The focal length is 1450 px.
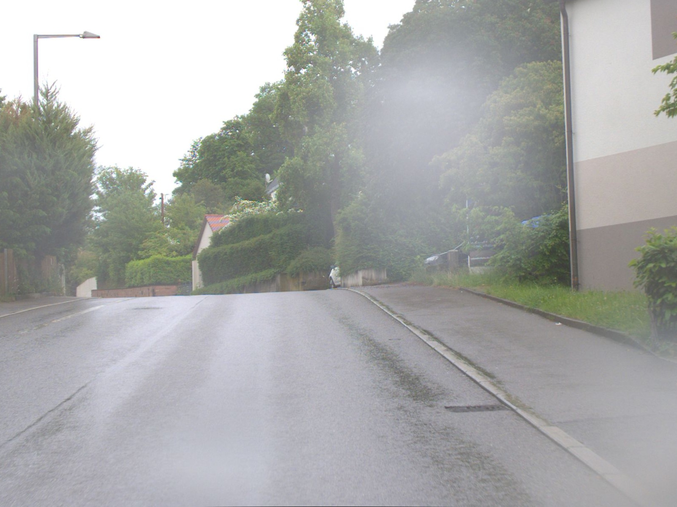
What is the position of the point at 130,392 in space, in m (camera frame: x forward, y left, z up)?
(14.13, 2.03, -1.35)

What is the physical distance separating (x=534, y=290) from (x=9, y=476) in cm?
2055

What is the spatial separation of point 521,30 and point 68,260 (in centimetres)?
1739

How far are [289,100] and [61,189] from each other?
3774 cm

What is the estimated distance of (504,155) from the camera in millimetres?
33971

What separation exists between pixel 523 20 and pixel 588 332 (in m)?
22.4

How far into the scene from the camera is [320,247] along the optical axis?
7439 cm

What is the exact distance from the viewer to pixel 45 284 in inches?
1643

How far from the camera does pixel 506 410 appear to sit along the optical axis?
41.1 ft

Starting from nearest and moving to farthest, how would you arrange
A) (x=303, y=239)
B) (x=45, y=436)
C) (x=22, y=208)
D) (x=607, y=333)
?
1. (x=45, y=436)
2. (x=607, y=333)
3. (x=22, y=208)
4. (x=303, y=239)

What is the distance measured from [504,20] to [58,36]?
14.0 meters

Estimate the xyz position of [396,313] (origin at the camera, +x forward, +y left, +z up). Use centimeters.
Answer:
(2636, -106, -109)

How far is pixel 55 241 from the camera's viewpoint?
42.1 metres

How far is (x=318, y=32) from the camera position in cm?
7706

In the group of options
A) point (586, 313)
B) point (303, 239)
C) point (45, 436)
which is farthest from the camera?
point (303, 239)

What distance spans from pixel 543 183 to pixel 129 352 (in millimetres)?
17274

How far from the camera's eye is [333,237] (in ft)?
248

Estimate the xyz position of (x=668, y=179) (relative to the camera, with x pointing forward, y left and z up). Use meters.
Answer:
(25.23, -5.72, 1.28)

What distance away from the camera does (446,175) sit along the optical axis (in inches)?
1562

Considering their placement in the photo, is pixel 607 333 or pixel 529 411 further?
pixel 607 333

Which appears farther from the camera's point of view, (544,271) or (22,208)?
(22,208)

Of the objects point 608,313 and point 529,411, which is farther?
point 608,313

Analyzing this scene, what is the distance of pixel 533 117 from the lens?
34.2 metres
